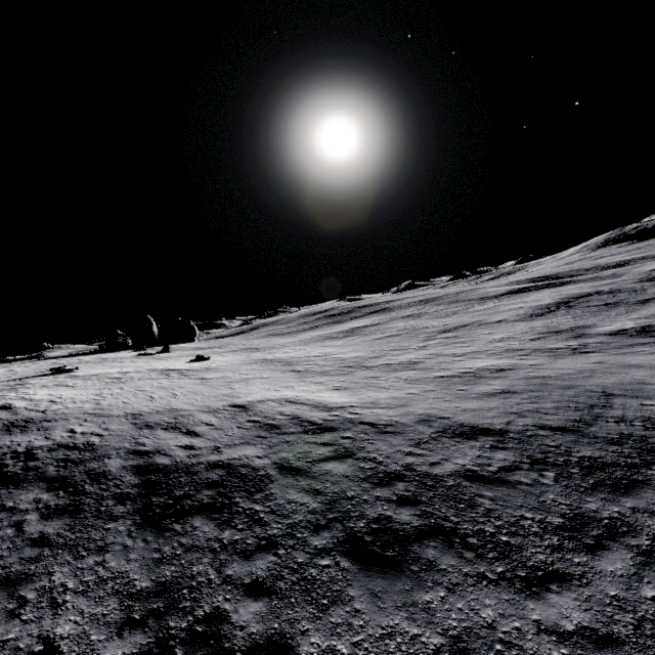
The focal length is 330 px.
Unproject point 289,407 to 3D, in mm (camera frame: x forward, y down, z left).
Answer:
(16312, 4002, 1912)

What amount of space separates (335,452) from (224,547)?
4737mm

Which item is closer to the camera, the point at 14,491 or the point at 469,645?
the point at 469,645

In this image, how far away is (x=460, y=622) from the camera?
18.7ft

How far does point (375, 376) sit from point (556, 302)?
96.6 ft

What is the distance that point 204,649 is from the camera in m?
5.67

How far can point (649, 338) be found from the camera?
19516 millimetres

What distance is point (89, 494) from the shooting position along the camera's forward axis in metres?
9.88

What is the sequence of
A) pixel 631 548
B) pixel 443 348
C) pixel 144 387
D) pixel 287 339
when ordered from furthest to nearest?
pixel 287 339, pixel 443 348, pixel 144 387, pixel 631 548

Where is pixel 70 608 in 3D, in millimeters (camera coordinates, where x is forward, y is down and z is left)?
(6480, 5559, 5093)

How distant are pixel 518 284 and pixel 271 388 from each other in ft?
260

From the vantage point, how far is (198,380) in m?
23.2

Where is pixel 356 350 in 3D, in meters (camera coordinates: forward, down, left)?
(32.88, 2.31, -2.93)

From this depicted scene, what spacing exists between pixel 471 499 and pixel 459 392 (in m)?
8.09

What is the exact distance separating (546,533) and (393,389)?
10.8 metres

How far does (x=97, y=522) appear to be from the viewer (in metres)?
8.80

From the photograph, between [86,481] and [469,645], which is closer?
[469,645]

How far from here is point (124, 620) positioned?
623cm

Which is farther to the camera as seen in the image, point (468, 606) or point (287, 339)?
point (287, 339)

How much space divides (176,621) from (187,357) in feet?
132

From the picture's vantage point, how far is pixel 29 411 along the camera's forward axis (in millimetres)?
15945

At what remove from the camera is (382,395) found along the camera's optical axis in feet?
56.0

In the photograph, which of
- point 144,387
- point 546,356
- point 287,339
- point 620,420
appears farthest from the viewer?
point 287,339
